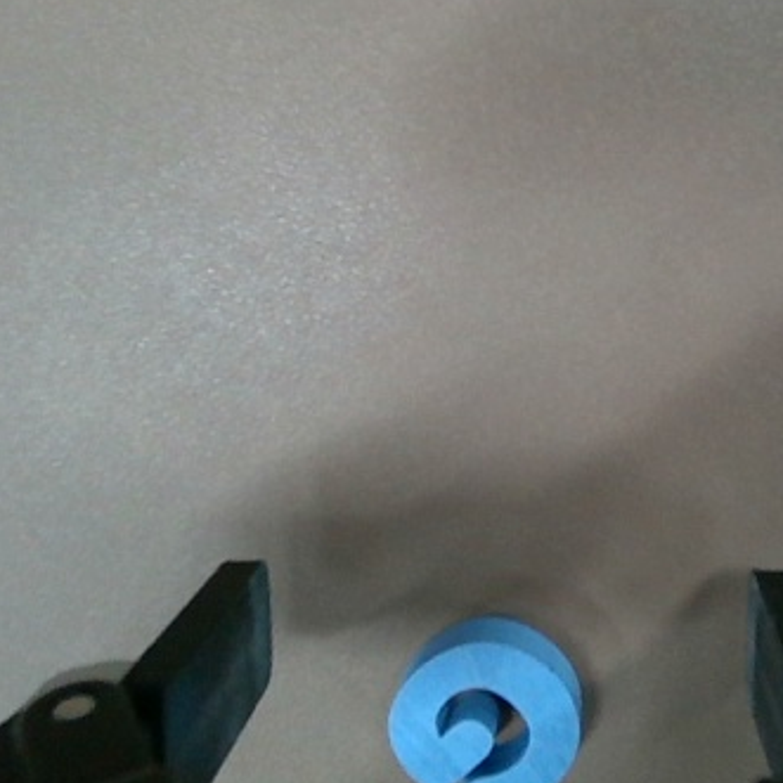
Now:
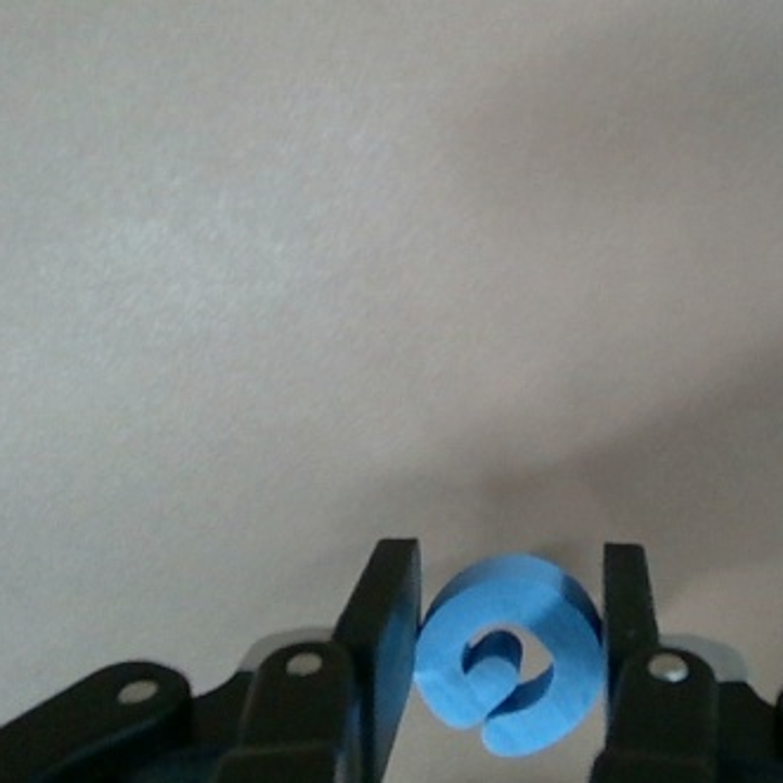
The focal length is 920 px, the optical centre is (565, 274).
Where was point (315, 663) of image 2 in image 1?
on the gripper
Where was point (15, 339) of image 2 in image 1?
out of view
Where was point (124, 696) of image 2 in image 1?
on the gripper
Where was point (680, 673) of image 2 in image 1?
on the gripper
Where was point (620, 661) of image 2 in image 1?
on the gripper
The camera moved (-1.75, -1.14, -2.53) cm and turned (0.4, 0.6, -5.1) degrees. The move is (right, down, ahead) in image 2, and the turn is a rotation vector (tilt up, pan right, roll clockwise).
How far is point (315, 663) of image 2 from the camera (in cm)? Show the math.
In image 1: it moves with the camera, so can't triangulate
Estimated depth ≈ 11.7 cm
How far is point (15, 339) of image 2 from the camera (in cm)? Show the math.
In image 1: out of view, so can't triangulate
Estimated depth ≈ 17.8 cm
